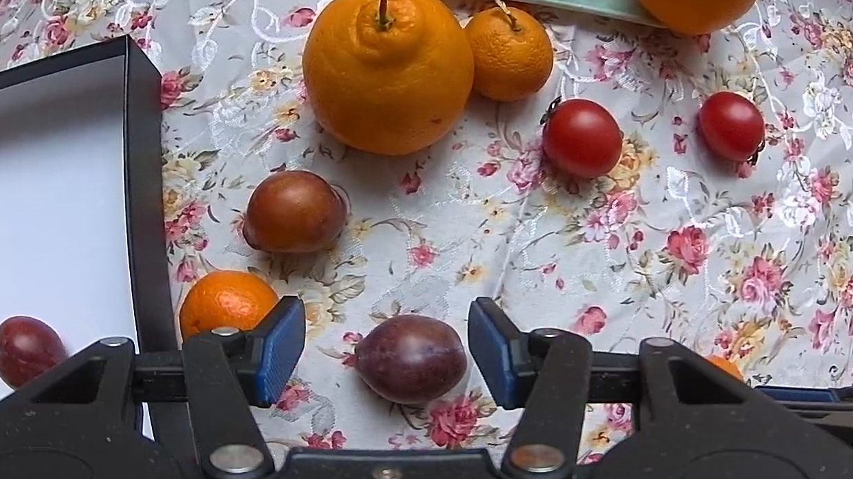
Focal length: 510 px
[request] Which item is narrower across in real life, the dark red fruit @ <409, 359> or the bumpy orange @ <393, 87>?
[reply] the dark red fruit
[request] The bumpy orange @ <393, 87> is the goal: which vertical direction on screen gets the dark red fruit @ <409, 359> there?
[reply] up
